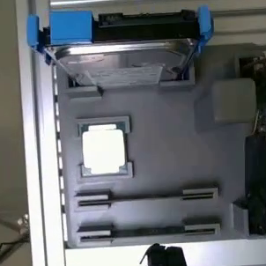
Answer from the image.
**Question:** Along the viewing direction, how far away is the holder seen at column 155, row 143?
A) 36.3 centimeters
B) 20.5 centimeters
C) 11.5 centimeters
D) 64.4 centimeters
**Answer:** A)

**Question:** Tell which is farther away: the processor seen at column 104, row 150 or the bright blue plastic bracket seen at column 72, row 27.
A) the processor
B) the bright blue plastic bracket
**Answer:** A)

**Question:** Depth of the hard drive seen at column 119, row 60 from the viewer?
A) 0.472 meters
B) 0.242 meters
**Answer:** B)

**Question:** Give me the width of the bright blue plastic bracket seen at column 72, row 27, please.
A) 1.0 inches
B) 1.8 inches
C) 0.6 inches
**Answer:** A)

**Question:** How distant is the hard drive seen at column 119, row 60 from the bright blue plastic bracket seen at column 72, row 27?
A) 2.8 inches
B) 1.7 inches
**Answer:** B)

